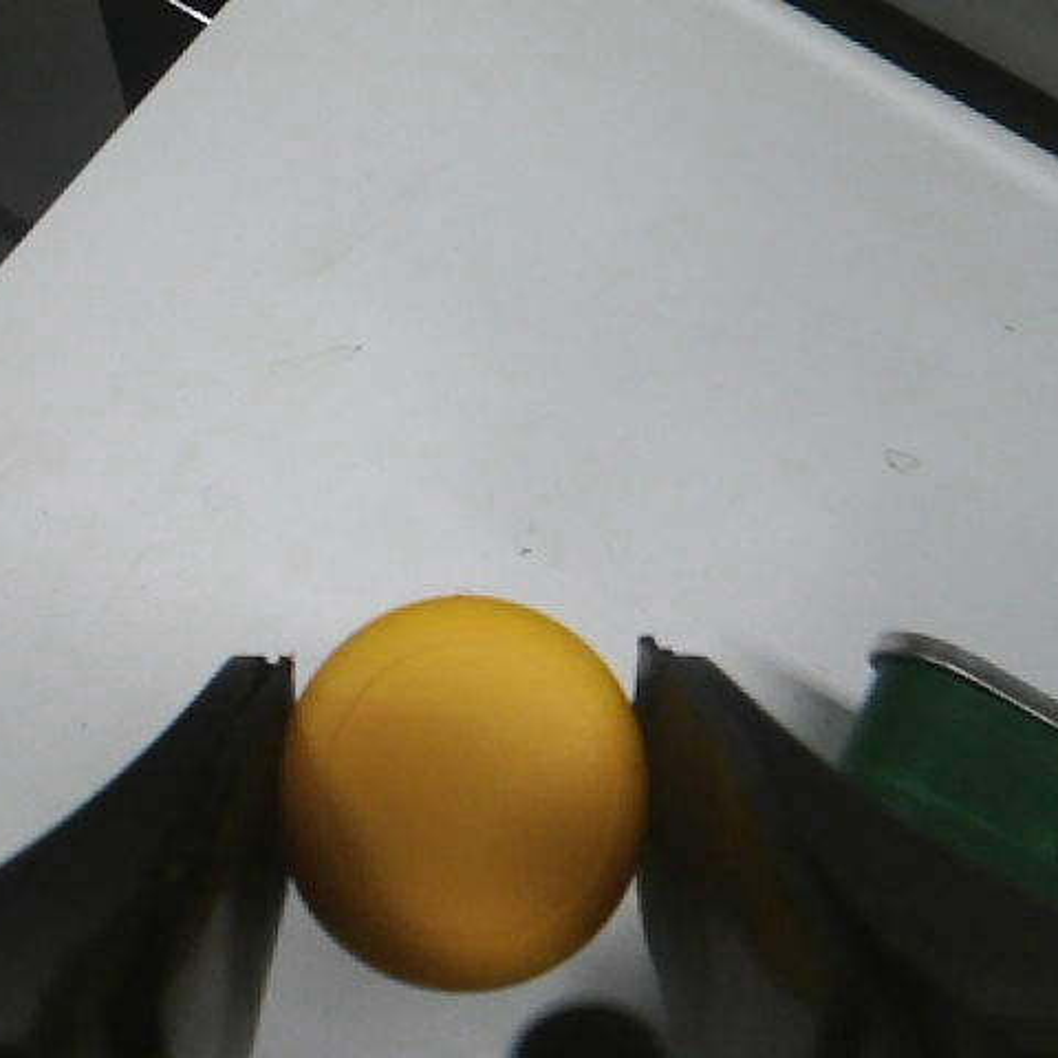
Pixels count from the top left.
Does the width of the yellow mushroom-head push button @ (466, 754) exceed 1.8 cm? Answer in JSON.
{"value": true}

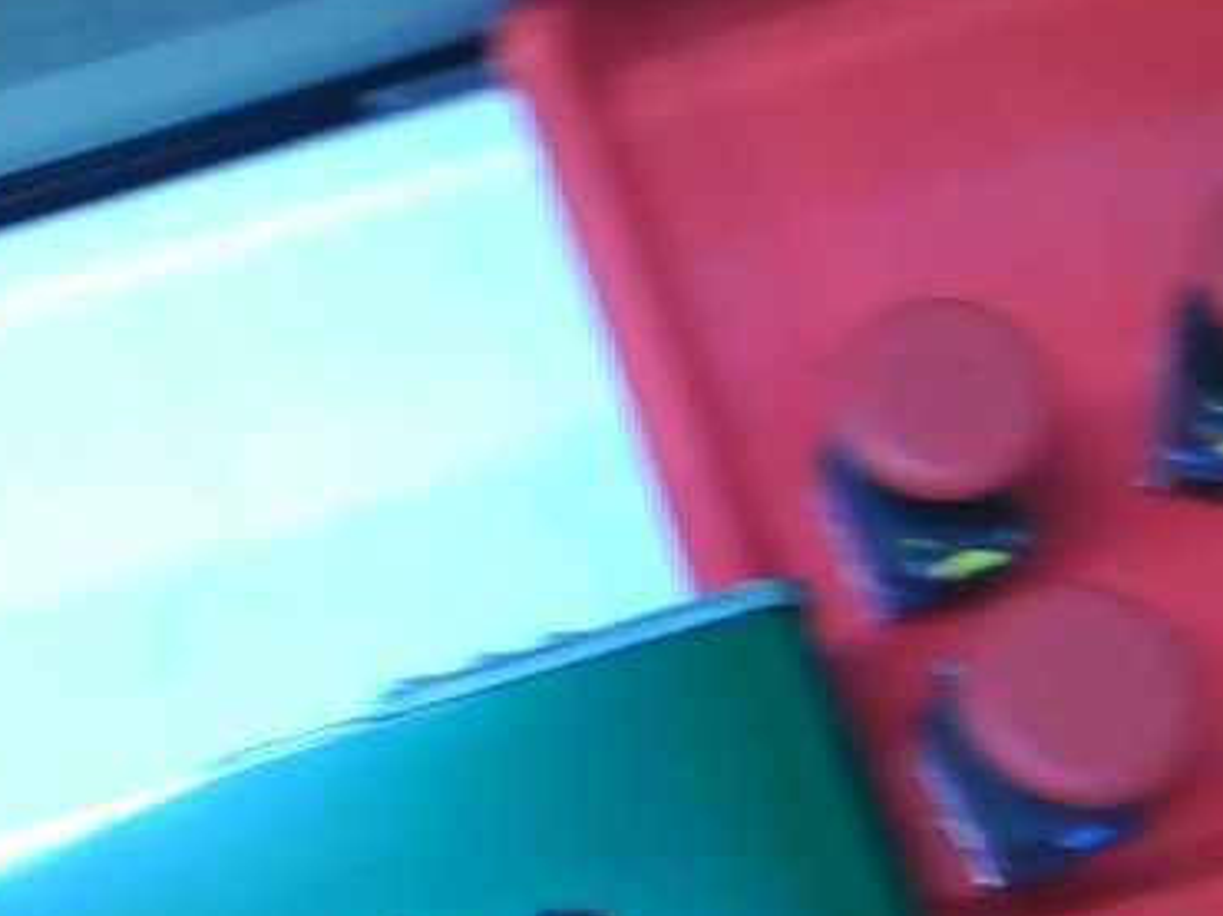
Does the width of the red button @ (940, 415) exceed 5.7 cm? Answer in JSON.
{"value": false}

